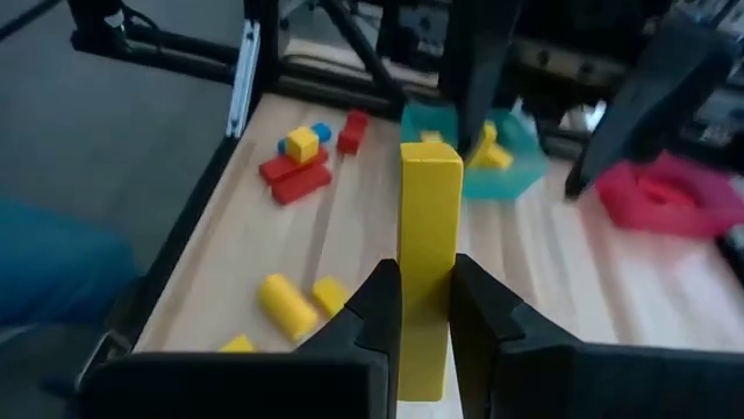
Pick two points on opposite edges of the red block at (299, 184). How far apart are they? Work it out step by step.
Actual size ≈ 7.7 cm
Edge pixels: (273, 197), (328, 171)
Size in pixels = √((328 − 273)² + (197 − 171)²) = 61 px
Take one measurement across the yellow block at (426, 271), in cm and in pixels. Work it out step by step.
Actual size ≈ 1.3 cm
Edge pixels: (400, 270), (450, 272)
Size in pixels = √((450 − 400)² + (272 − 270)²) = 50 px
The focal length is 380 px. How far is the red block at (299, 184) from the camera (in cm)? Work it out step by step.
Depth = focal length × actual size / size in pixels = 380 × 7.7 / 61 = 48.0 cm
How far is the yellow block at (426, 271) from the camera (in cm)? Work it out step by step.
Depth = focal length × actual size / size in pixels = 380 × 1.3 / 50 = 9.9 cm
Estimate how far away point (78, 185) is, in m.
1.331
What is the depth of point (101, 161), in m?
1.416
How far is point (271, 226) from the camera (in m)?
0.435
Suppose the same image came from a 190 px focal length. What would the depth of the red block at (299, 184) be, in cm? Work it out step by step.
Depth = focal length × actual size / size in pixels = 190 × 7.7 / 61 = 24.0 cm
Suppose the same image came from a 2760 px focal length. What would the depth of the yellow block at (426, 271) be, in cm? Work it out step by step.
Depth = focal length × actual size / size in pixels = 2760 × 1.3 / 50 = 71.8 cm
